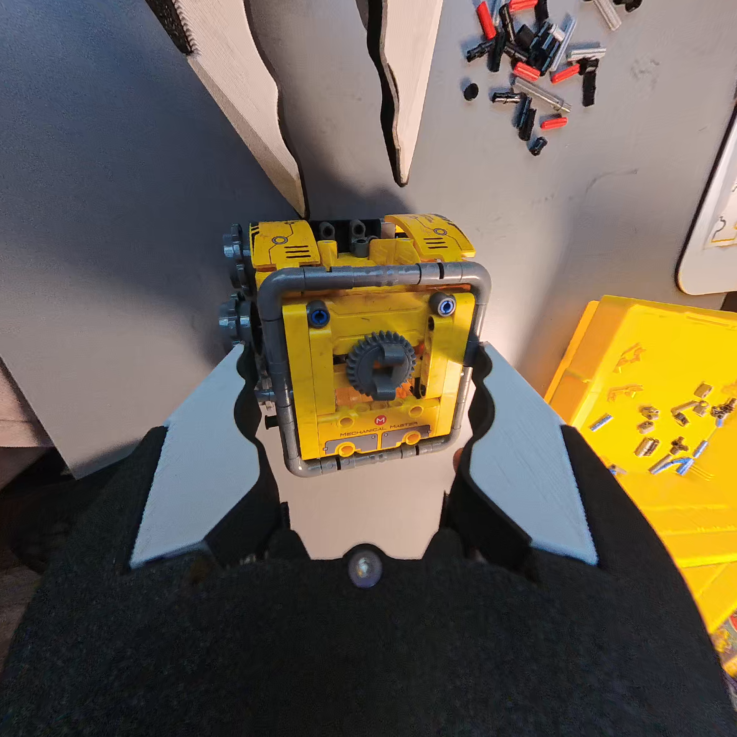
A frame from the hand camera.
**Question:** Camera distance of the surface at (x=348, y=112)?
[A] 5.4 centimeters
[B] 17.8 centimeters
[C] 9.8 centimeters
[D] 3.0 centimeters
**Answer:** [B] 17.8 centimeters

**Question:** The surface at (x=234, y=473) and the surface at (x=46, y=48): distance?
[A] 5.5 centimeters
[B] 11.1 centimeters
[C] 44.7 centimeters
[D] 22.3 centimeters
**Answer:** [D] 22.3 centimeters

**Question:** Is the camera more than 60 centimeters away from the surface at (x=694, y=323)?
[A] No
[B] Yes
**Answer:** [A] No

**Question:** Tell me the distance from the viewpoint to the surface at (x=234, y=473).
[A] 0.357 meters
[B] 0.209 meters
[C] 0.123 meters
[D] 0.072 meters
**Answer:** [D] 0.072 meters

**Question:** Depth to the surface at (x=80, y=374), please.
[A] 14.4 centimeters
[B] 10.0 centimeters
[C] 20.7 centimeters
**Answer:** [C] 20.7 centimeters

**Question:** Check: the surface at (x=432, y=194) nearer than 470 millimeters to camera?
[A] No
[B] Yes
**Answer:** [B] Yes

